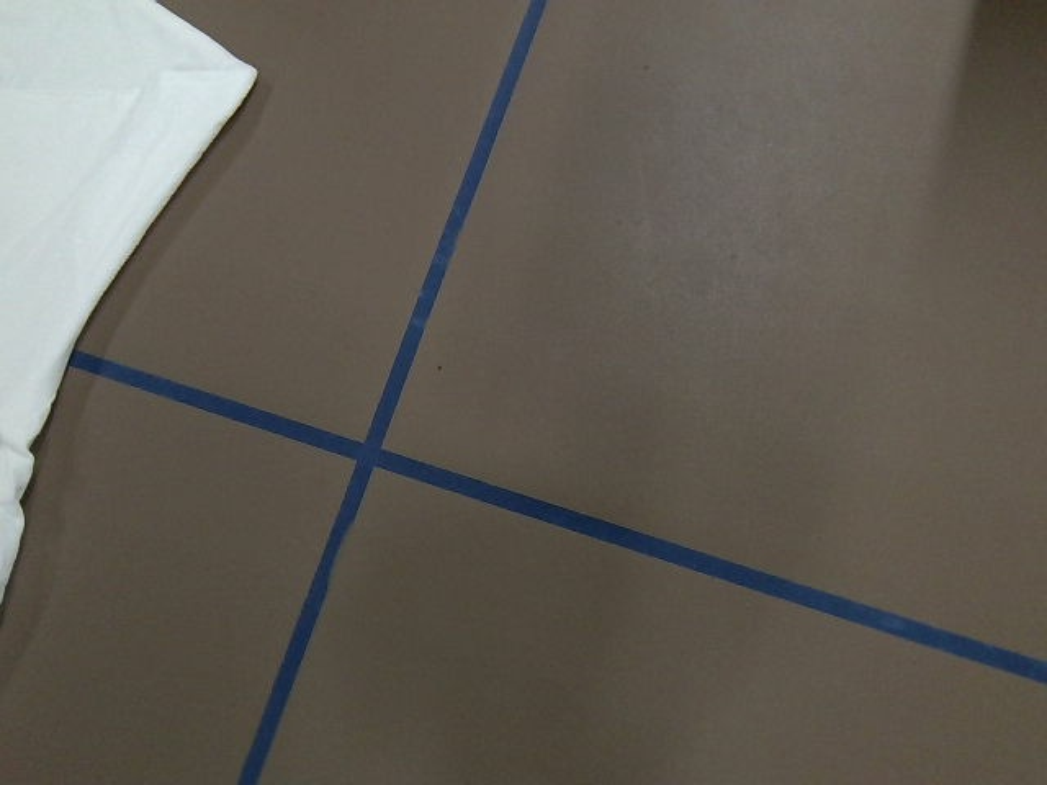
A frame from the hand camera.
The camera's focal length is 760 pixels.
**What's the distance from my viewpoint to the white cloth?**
approximately 46 cm

